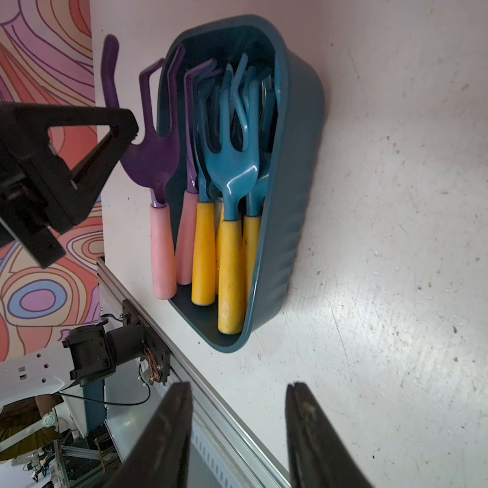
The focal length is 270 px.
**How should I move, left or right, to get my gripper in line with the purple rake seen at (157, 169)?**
Left.

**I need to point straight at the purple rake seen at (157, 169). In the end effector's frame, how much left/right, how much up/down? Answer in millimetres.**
79mm left and 34mm up.

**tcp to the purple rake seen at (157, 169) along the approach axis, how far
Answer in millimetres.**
180mm.

